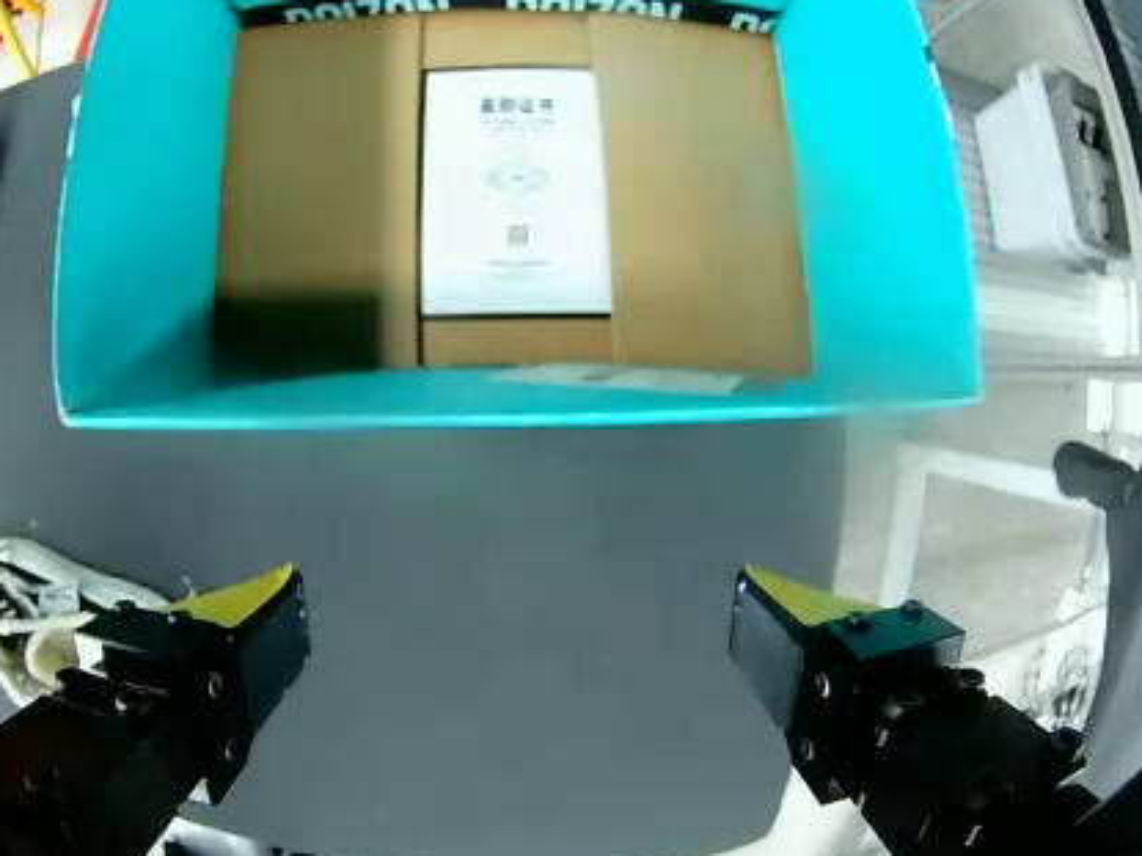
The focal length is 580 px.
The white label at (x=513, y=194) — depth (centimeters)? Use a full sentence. The white label at (x=513, y=194) appears at a camera distance of 34.4 cm.
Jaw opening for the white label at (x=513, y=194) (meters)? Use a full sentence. In reality, the white label at (x=513, y=194) is 0.112 m wide.
